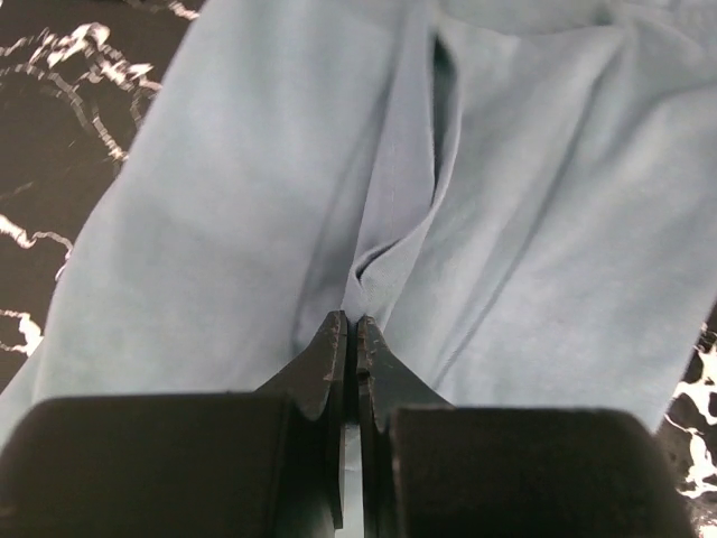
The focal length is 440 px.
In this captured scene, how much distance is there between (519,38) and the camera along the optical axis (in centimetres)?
19.4

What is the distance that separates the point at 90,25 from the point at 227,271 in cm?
14.6

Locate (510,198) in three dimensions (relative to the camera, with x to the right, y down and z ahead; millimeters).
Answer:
(63, -31, 183)

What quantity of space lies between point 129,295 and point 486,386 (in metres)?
0.155

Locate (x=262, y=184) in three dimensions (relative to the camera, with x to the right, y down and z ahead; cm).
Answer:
(-4.1, -3.7, 18.4)

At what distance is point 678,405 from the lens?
0.184 meters

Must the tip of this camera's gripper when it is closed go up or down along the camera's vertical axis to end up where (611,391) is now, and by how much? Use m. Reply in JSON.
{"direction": "down", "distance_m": 0.030}

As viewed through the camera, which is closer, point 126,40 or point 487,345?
point 487,345

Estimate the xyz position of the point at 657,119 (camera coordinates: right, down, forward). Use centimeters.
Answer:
(13.1, -6.8, 19.1)

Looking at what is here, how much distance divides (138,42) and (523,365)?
0.765 feet

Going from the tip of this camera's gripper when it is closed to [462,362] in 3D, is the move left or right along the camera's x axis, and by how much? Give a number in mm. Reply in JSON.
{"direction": "right", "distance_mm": 44}

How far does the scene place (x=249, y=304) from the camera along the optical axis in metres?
0.181

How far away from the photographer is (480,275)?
0.592 ft

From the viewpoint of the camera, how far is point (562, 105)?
189 millimetres

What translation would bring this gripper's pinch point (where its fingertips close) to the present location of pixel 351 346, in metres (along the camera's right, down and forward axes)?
(-0.001, 0.002, -0.024)

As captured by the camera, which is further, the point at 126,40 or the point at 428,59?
the point at 126,40

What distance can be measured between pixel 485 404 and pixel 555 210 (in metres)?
0.088

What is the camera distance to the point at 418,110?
183 mm

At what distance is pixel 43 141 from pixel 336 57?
0.471 ft

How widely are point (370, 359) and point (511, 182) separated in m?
0.116

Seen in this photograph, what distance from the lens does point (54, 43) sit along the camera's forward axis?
210 mm

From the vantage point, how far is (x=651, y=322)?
18.2cm

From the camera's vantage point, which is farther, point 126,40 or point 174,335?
point 126,40

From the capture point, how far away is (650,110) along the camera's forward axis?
19.1 centimetres

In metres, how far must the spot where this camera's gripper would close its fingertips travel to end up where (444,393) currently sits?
0.056
